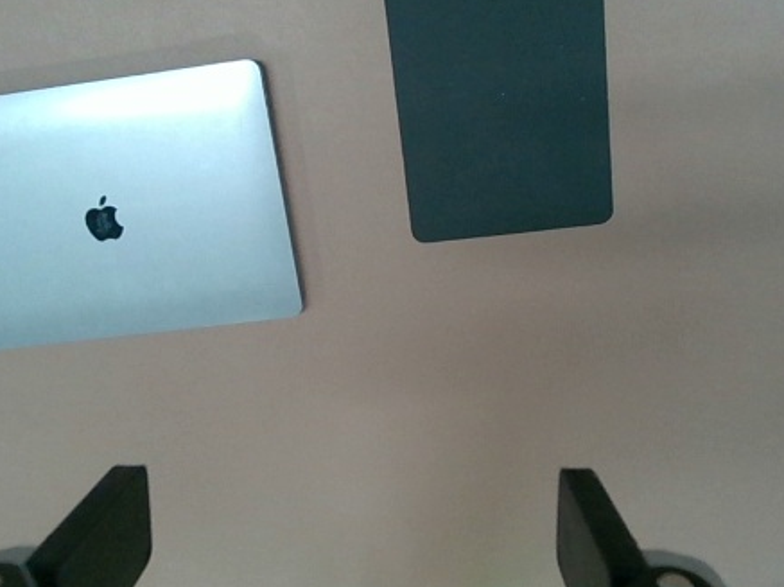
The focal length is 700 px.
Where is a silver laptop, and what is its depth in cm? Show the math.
Pixel: (101, 207)
Edges: (79, 85), (115, 334)
Size in pixels = √((115 - 79)² + (334 - 85)²) = 252 px
Actual size ≈ 21.0 cm
Distance = focal length × actual size / size in pixels = 700 × 21.0 / 252 = 58.3 cm
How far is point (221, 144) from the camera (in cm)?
55.1
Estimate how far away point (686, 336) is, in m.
0.595
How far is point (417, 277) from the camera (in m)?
0.587
